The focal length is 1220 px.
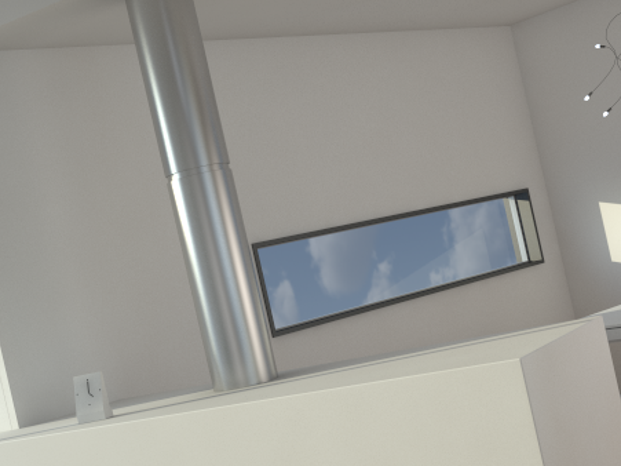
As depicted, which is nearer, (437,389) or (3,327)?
(437,389)

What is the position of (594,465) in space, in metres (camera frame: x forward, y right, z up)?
(3.34, 0.77, -0.63)

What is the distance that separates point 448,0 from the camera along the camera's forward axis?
5.59 m

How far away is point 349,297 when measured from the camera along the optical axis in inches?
222

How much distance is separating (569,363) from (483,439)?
0.40 meters

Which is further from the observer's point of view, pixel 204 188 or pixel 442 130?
pixel 442 130

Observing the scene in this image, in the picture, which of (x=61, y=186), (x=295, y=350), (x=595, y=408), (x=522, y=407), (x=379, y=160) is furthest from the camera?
(x=379, y=160)

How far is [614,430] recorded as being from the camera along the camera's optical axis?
356 cm

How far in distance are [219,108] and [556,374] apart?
237 centimetres

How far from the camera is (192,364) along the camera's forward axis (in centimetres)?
483

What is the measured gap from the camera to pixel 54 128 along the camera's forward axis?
15.0 ft

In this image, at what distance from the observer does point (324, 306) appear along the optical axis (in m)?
5.52

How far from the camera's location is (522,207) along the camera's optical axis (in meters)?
6.60

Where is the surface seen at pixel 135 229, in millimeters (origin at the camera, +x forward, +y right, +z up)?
(4752, -684, 13)

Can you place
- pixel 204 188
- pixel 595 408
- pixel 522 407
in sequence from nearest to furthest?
1. pixel 522 407
2. pixel 595 408
3. pixel 204 188

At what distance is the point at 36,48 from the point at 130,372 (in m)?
1.27

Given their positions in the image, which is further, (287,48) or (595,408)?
(287,48)

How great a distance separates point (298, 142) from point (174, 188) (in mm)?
1569

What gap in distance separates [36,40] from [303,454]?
1.98 m

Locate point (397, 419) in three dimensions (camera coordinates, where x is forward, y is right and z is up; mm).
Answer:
(3195, 227, -489)

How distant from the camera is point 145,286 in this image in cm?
474

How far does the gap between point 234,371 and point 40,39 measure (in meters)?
1.47

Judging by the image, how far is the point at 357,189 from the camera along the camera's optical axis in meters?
5.67
